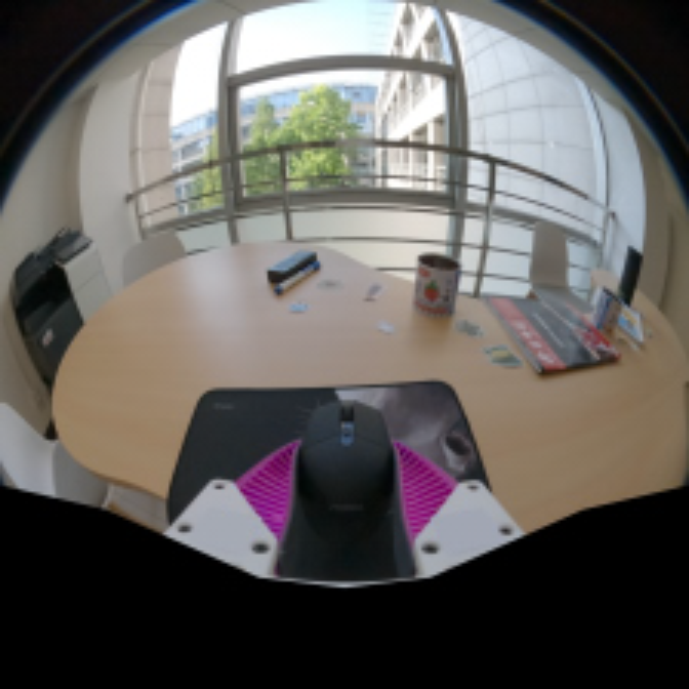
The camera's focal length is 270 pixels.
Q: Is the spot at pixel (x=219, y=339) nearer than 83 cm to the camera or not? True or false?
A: True
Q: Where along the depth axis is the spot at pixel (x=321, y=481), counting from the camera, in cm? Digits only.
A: 11.5
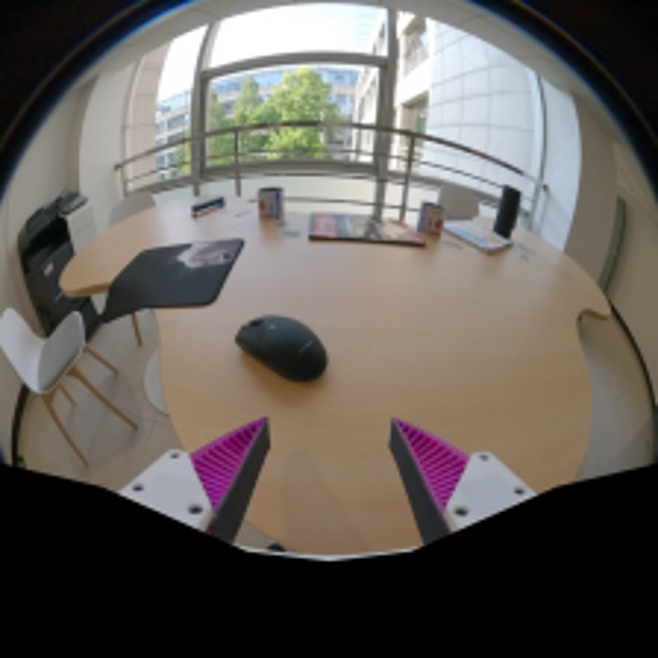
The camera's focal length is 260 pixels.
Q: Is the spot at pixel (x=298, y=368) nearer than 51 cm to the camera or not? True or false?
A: True
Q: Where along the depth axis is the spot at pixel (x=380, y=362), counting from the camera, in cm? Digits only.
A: 28.4
